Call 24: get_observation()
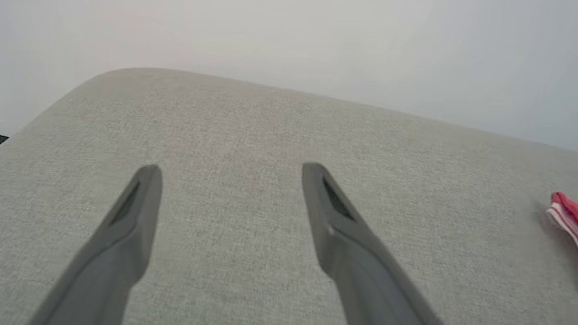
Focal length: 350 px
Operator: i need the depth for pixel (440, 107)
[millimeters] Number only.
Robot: 620
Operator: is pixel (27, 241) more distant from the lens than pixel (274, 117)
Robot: Nope
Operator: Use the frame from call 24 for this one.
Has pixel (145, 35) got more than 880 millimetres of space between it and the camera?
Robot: Nope
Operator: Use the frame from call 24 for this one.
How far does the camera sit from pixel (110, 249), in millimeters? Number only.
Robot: 73
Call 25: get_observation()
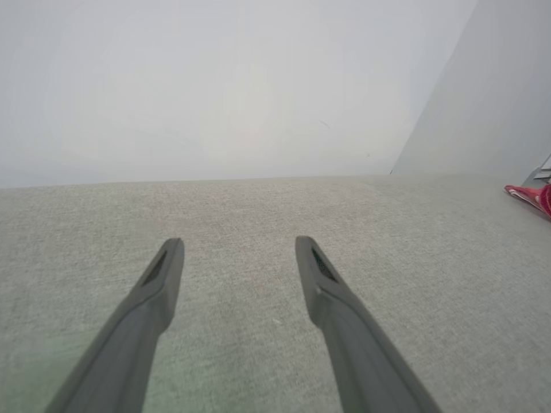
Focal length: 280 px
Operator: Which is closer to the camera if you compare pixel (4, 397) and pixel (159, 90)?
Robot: pixel (4, 397)
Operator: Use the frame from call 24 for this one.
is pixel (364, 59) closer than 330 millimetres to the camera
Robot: Nope
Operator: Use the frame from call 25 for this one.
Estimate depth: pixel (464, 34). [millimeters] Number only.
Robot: 579
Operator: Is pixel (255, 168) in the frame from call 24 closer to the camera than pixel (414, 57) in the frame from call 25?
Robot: Yep
